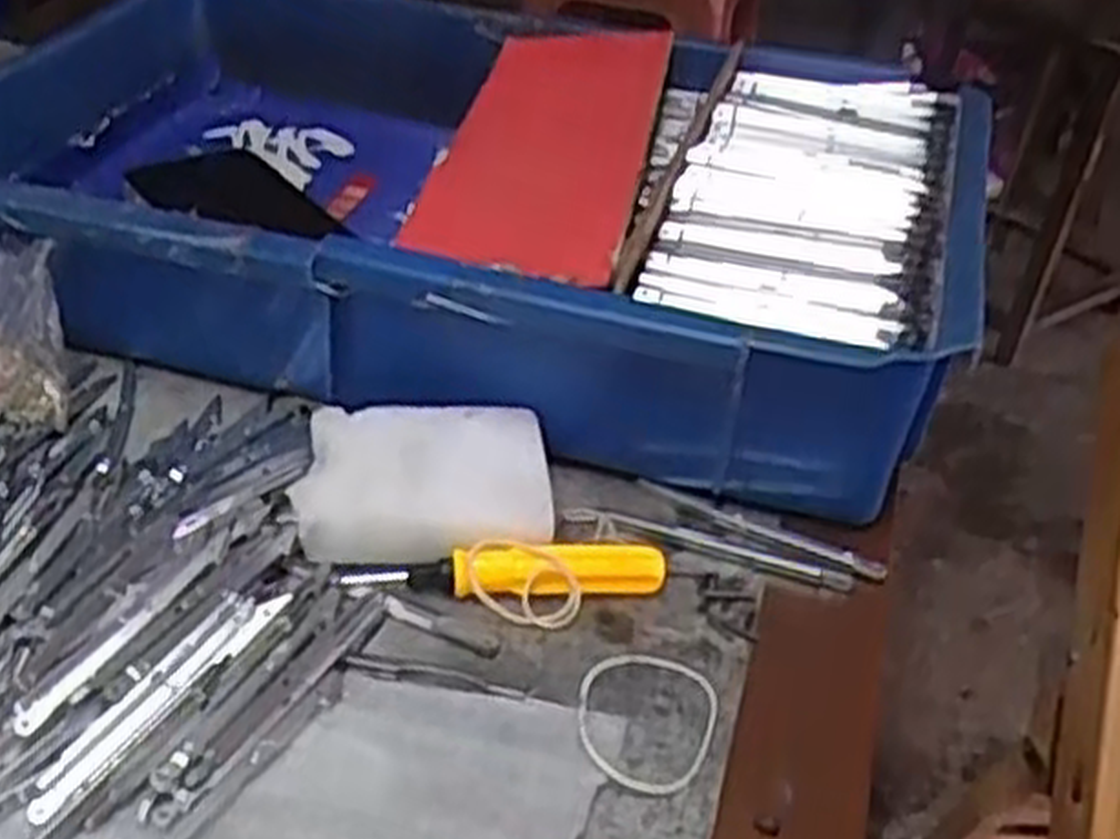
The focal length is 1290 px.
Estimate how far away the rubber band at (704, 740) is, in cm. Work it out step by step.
Edge pixels: (647, 654), (647, 796)
Physical size across the line of sight ≈ 4.1 cm
Size in pixels = 796 − 654 = 142 px
Depth = focal length × physical size / size in pixels = 1290 × 4.1 / 142 = 37.2 cm
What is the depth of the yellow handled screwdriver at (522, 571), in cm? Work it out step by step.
Edge pixels: (337, 573), (667, 569)
Physical size across the line of sight ≈ 10.7 cm
Size in pixels = √((667 − 337)² + (573 − 569)²) = 330 px
Depth = focal length × physical size / size in pixels = 1290 × 10.7 / 330 = 41.8 cm
